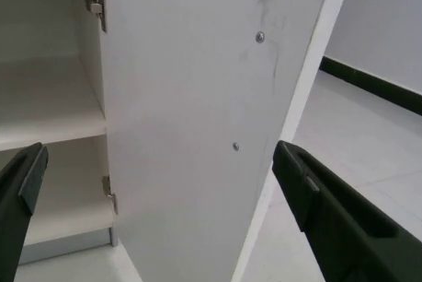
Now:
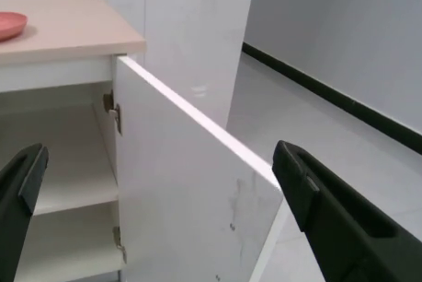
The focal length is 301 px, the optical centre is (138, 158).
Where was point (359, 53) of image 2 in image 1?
[358, 17]
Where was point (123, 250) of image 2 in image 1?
[114, 199]
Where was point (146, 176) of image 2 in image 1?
[137, 69]
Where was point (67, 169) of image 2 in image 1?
[48, 106]
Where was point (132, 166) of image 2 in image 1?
[121, 71]
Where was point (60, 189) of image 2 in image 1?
[39, 124]
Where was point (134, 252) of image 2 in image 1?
[126, 193]
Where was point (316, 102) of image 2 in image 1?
[315, 73]
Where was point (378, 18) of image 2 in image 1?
out of view
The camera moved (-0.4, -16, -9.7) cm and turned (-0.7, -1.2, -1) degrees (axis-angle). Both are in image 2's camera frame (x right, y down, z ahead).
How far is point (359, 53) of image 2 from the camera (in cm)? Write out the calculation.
In image 1: (358, 17)
Lens distortion: too large to triangulate
Estimated depth: about 156.5 cm
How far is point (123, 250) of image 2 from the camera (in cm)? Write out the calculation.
In image 1: (114, 199)
Lens distortion: small
Without the rotation = (114, 199) rotated by (0.7, 1.2, 1) degrees = (120, 195)
Shift in y = 195 - 250 = -55 px
Pixels from centre = 195 - 158 = 37 px
Depth = (focal length * move down - pixels from centre * move ahead) / shift = (301 * (-16) - 37 * (-9.7)) / (-55) = (-4816 - (-358.9)) / (-55) = -4457.1 / (-55) = 81.0 cm
